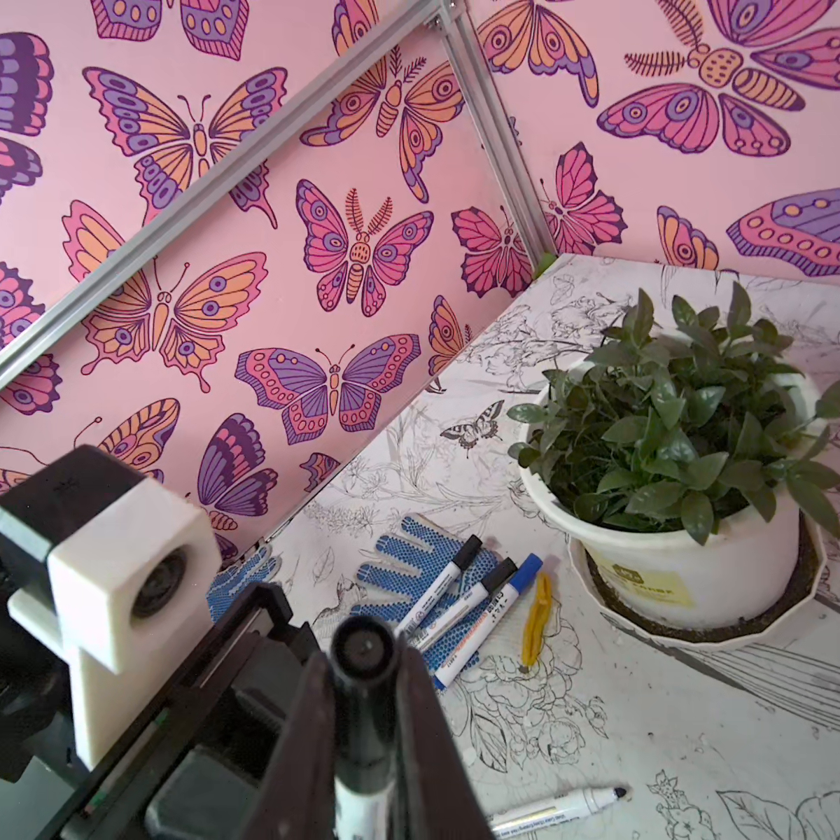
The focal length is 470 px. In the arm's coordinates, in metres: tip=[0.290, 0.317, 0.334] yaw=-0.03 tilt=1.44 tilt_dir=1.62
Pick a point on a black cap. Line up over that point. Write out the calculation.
Black cap: pixel (501, 572)
Going straight down, the gripper lands: below the image
Error right in the image ≈ -0.031 m
Error up in the image ≈ 0.221 m
Image right, in the arm's axes = (cos(yaw), sin(yaw)) = (cos(-0.03), sin(-0.03)) = (1.000, -0.030)
Image up, in the arm's axes = (-sin(yaw), cos(yaw)) = (0.030, 1.000)
Move = error right * image right + error up * image up = -0.031 * (1.000, -0.030) + 0.221 * (0.030, 1.000) = (-0.024, 0.222) m
New position = tip + move = (0.290, 0.317) + (-0.024, 0.222) = (0.266, 0.539) m
Length of the move = sqrt((-0.024)^2 + 0.222^2) = 0.223 m
Lined up already (within 0.02 m)? 0.223 >= 0.02, so no
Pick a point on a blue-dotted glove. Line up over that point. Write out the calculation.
Blue-dotted glove: pixel (417, 552)
Going straight down, the gripper lands: below the image
Error right in the image ≈ -0.118 m
Error up in the image ≈ 0.293 m
Image right, in the arm's axes = (cos(yaw), sin(yaw)) = (cos(-0.03), sin(-0.03)) = (1.000, -0.030)
Image up, in the arm's axes = (-sin(yaw), cos(yaw)) = (0.030, 1.000)
Move = error right * image right + error up * image up = -0.118 * (1.000, -0.030) + 0.293 * (0.030, 1.000) = (-0.109, 0.297) m
New position = tip + move = (0.290, 0.317) + (-0.109, 0.297) = (0.181, 0.614) m
Length of the move = sqrt((-0.109)^2 + 0.297^2) = 0.316 m
Lined up already (within 0.02 m)? 0.316 >= 0.02, so no
